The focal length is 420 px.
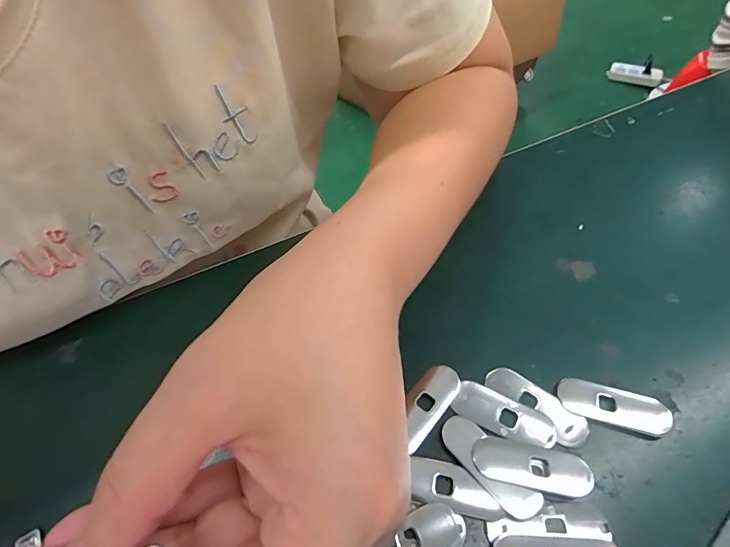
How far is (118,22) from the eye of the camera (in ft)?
0.528

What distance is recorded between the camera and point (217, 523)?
11.6 centimetres

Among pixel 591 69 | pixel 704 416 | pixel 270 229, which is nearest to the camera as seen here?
pixel 704 416

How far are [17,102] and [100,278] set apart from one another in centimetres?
10.1

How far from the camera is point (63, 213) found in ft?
0.596

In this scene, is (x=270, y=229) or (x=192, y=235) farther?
(x=270, y=229)

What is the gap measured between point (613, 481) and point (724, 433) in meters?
0.061

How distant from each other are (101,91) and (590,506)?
271 millimetres

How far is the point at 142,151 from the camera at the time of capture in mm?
194

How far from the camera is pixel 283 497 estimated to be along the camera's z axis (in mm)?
91

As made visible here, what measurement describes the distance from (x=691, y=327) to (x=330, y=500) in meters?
0.231

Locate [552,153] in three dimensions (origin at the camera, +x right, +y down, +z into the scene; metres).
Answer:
(0.139, -0.089, 0.315)

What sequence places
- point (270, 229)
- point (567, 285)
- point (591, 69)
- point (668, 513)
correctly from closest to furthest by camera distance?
point (668, 513)
point (567, 285)
point (270, 229)
point (591, 69)

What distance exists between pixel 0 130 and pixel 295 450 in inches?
6.06

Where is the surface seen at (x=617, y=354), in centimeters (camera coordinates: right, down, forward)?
(13.1, 4.2, 22.0)

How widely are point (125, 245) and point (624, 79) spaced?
1687 mm

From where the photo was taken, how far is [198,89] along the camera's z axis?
0.612 feet

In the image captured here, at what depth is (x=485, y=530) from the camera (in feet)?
0.594

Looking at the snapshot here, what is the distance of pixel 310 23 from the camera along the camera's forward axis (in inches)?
8.11

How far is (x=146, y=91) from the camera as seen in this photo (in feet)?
0.584

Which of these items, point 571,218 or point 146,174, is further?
point 571,218

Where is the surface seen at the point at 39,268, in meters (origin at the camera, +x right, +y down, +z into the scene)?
(-0.151, -0.002, 0.196)
